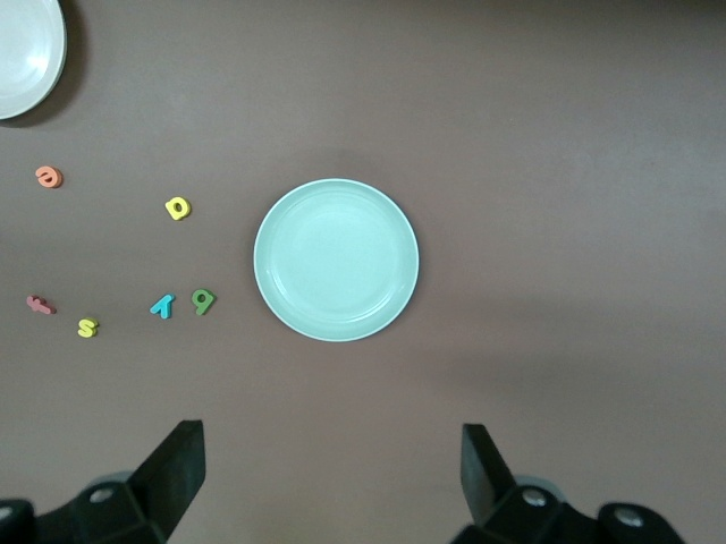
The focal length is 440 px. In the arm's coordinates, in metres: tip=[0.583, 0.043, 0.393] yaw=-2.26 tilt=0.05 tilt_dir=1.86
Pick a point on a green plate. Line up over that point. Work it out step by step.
Green plate: at (337, 260)
Spot straight below the gripper: (362, 272)
Offset right in the image: about -0.031 m
Offset up in the image: about 0.016 m
Image right, in the arm's axes = (cos(yaw), sin(yaw)) = (cos(-2.26), sin(-2.26)) = (-0.636, -0.772)
Image up, in the arm's axes = (-sin(yaw), cos(yaw)) = (0.772, -0.636)
Move = offset right * image right + offset up * image up = -0.031 * (-0.636, -0.772) + 0.016 * (0.772, -0.636) = (0.032, 0.014) m
Target = tip + move = (0.583, 0.043) + (0.032, 0.014) = (0.615, 0.057) m
Distance to move = sqrt(0.032^2 + 0.014^2) = 0.035 m
Lined up to begin with (within 0.02 m)? 0.035 >= 0.02, so no
